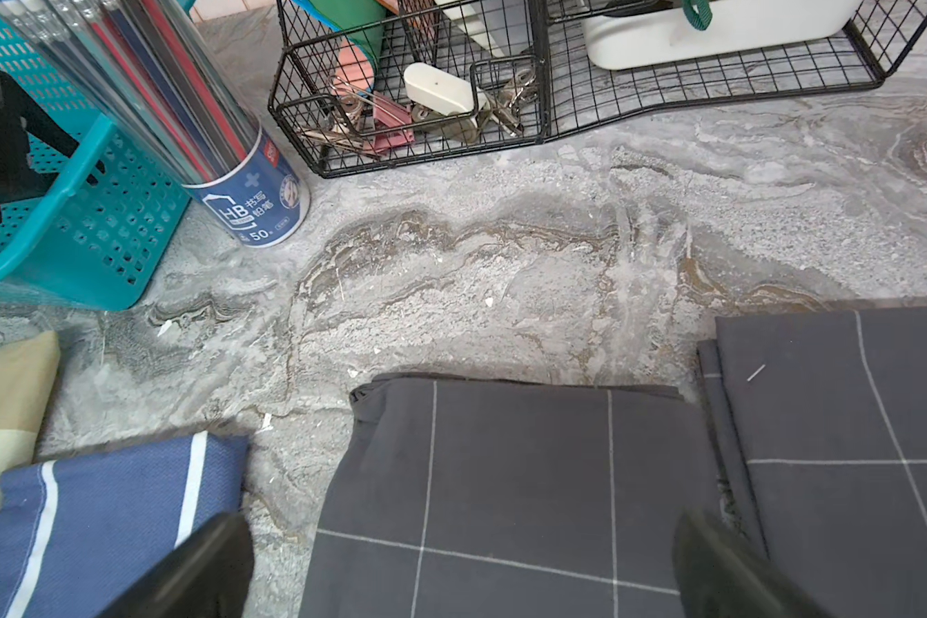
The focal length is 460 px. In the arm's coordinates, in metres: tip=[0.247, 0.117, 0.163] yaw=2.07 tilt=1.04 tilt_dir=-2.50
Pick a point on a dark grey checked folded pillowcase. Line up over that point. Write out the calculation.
Dark grey checked folded pillowcase: at (512, 508)
Where the gripper would land: (549, 563)
Offset right in the picture ≈ -0.015 m
Offset up in the picture ≈ 0.022 m
Picture right, in the arm's axes = (cos(yaw), sin(yaw)) = (cos(2.07), sin(2.07)) = (-0.479, 0.878)
Picture up, in the arm's axes = (-sin(yaw), cos(yaw)) = (-0.878, -0.479)
Move = offset right × picture right + offset up × picture up = -0.015 × (-0.479, 0.878) + 0.022 × (-0.878, -0.479) = (-0.012, -0.024) m
Goal = tip + move = (0.247, 0.117) + (-0.012, -0.024) = (0.235, 0.093) m
Length of the move = √((-0.012)² + (-0.024)²) = 0.027 m
Lined up already (within 0.02 m)? 0.027 ≥ 0.02, so no
